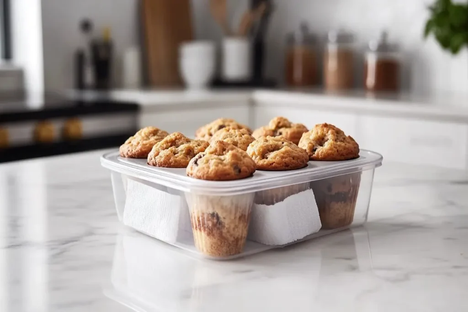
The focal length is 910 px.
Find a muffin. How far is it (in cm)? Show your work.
Location: (220, 210)
Opposite edges: (218, 256), (221, 141)
Size in pixels = √((221 - 218)² + (256 - 141)²) = 115 px
True size ≈ 11.9 cm
Distance from the camera = focal length · true size / size in pixels = 910 · 11.9 / 115 = 94.2 cm
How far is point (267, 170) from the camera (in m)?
0.99
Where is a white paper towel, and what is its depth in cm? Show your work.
Location: (285, 220)
Opposite edges: (249, 232), (317, 209)
Size in pixels = √((317 - 249)² + (232 - 209)²) = 72 px
True size ≈ 7.8 cm
Distance from the camera = focal length · true size / size in pixels = 910 · 7.8 / 72 = 98.6 cm
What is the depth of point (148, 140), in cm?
107.4
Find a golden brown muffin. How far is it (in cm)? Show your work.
Location: (221, 163)
Opposite edges: (188, 164), (254, 162)
Size in pixels = √((254 - 188)² + (164 - 162)²) = 66 px
True size ≈ 6.8 cm
Distance from the camera = focal length · true size / size in pixels = 910 · 6.8 / 66 = 93.8 cm
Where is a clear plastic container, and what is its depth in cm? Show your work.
Location: (241, 203)
Opposite edges: (117, 206), (368, 201)
Size in pixels = √((368 - 117)² + (206 - 201)²) = 251 px
True size ≈ 27.2 cm
Distance from the camera = focal length · true size / size in pixels = 910 · 27.2 / 251 = 98.6 cm
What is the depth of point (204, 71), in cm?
317.2
